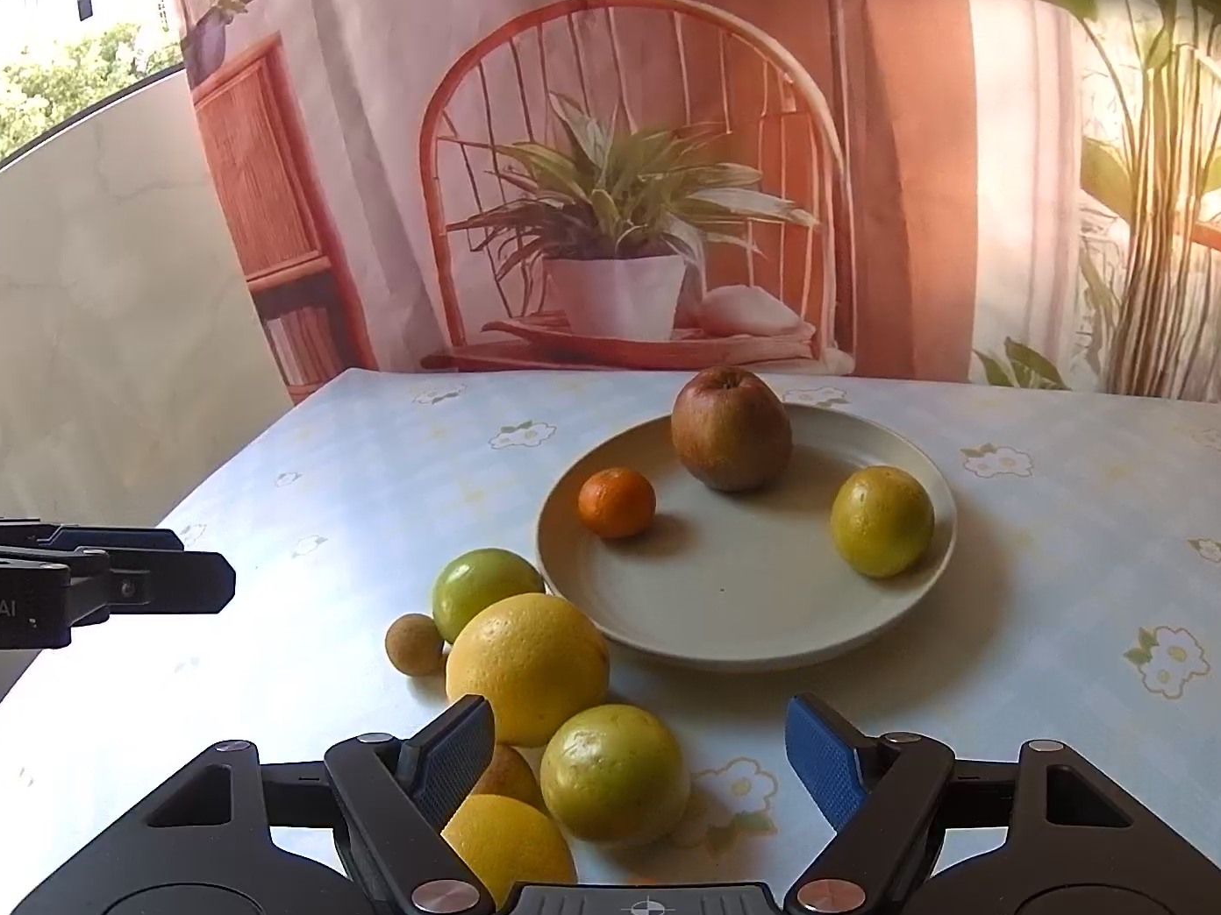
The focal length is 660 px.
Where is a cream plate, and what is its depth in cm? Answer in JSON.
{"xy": [759, 606], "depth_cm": 27.7}
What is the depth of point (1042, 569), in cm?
26.7
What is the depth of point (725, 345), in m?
0.575
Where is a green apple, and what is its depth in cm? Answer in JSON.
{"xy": [482, 584], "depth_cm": 25.9}
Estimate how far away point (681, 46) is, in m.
0.406
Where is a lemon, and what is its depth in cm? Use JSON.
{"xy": [506, 847], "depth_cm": 15.8}
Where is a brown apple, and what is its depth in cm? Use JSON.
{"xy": [730, 430], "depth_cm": 31.2}
